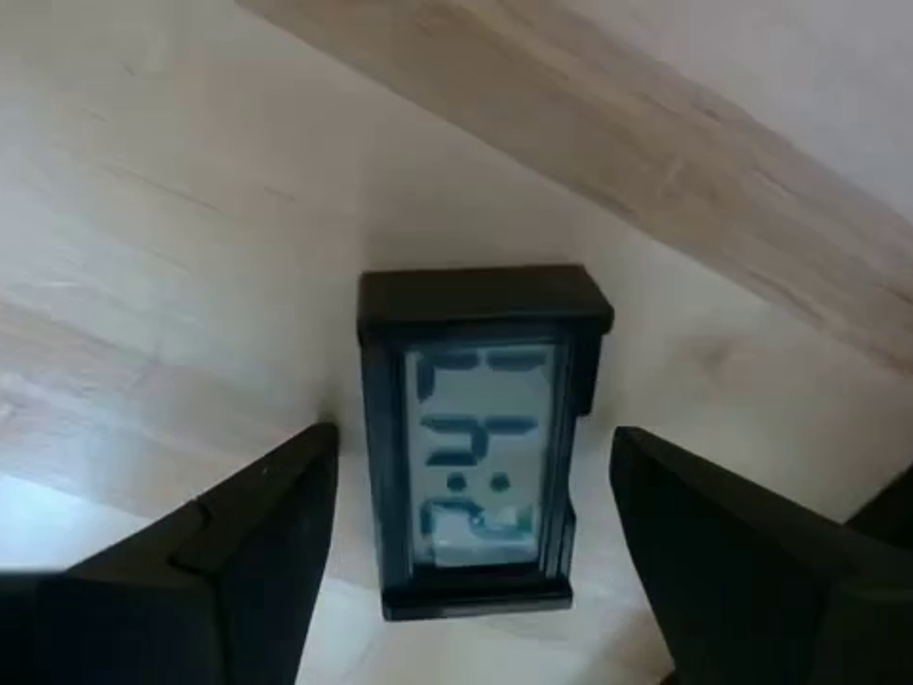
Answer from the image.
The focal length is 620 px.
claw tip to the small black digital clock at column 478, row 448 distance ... 1.0 centimeters
